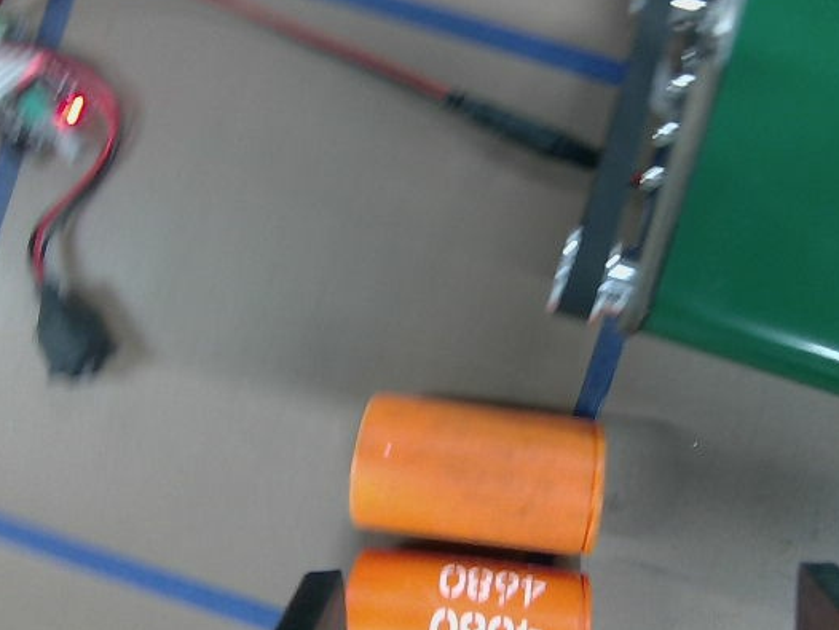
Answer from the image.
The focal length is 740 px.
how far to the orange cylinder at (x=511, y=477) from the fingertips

3.5 inches

